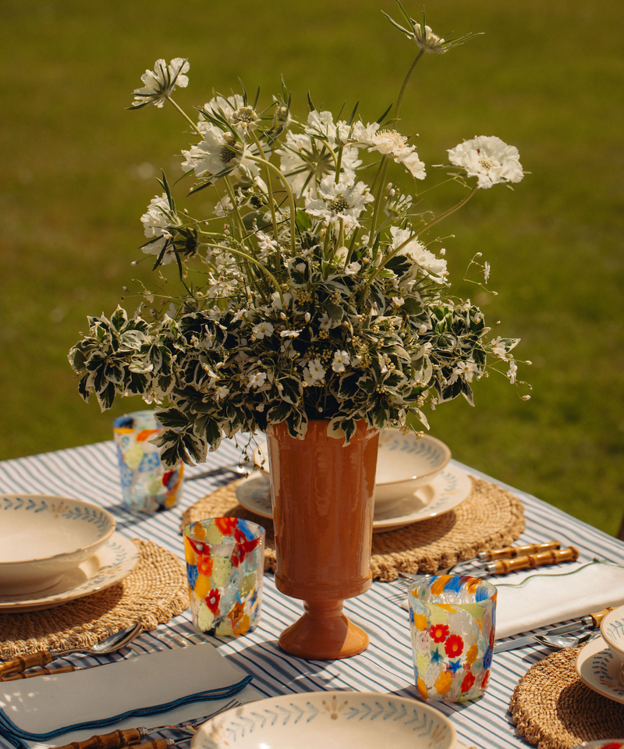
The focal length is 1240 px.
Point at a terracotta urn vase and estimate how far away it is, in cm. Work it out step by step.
Location: (323, 533)
Opposite edges: (320, 420), (325, 659)
Size in the image = √((325 − 320)² + (659 − 420)²) = 239 px
True size ≈ 22.2 cm
Depth = focal length × true size ÷ size in the image = 1240 × 22.2 ÷ 239 = 115.2 cm
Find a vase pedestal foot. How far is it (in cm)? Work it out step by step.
Location: (324, 633)
Opposite edges: (281, 633), (367, 635)
Size in the image = √((367 − 281)² + (635 − 633)²) = 86 px
True size ≈ 8.2 cm
Depth = focal length × true size ÷ size in the image = 1240 × 8.2 ÷ 86 = 118.2 cm
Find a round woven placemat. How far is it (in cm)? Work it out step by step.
Location: (406, 541)
Opposite edges: (182, 525), (521, 532)
Size in the image = √((521 − 182)² + (532 − 525)²) = 339 px
True size ≈ 37.7 cm
Depth = focal length × true size ÷ size in the image = 1240 × 37.7 ÷ 339 = 137.9 cm
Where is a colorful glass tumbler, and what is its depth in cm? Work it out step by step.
Location: (452, 636)
Opposite edges: (452, 575), (452, 701)
Size in the image = 701 − 575 = 126 px
True size ≈ 11.2 cm
Depth = focal length × true size ÷ size in the image = 1240 × 11.2 ÷ 126 = 110.2 cm
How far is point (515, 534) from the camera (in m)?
1.376
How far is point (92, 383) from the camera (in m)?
1.084
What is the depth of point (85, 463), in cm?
163.7
